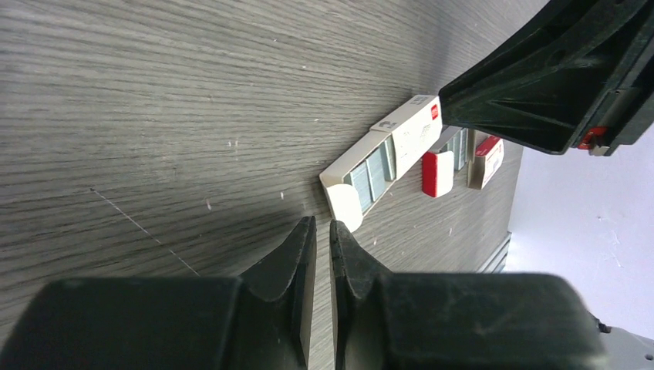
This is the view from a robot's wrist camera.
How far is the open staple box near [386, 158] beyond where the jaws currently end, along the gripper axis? Approximately 4.0cm
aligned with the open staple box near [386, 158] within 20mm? No
